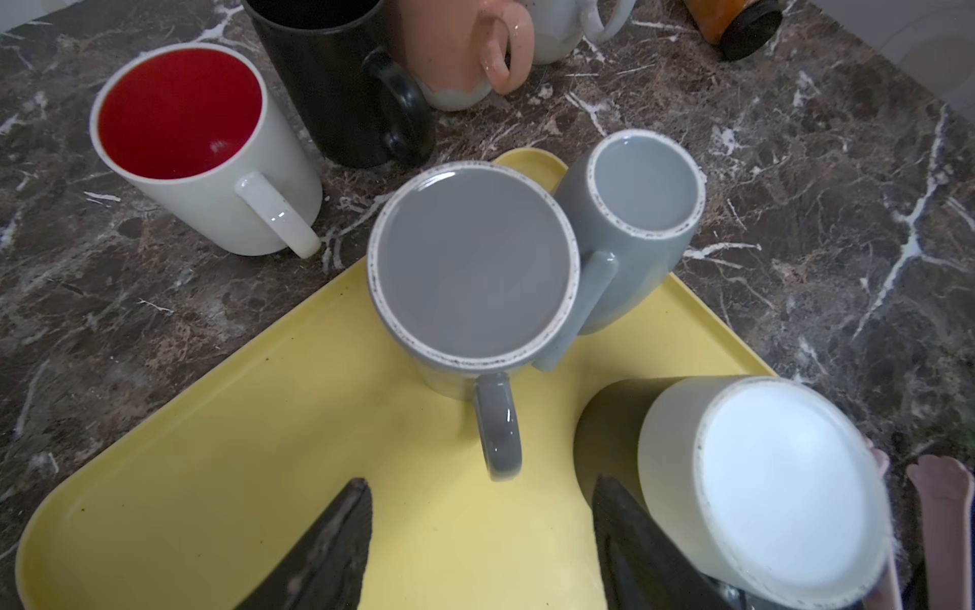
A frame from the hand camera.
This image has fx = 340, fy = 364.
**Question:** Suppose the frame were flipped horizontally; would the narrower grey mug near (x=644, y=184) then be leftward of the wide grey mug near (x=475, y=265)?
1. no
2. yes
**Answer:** 2

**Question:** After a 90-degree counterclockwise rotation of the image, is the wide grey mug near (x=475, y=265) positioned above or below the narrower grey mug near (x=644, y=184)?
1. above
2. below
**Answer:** 2

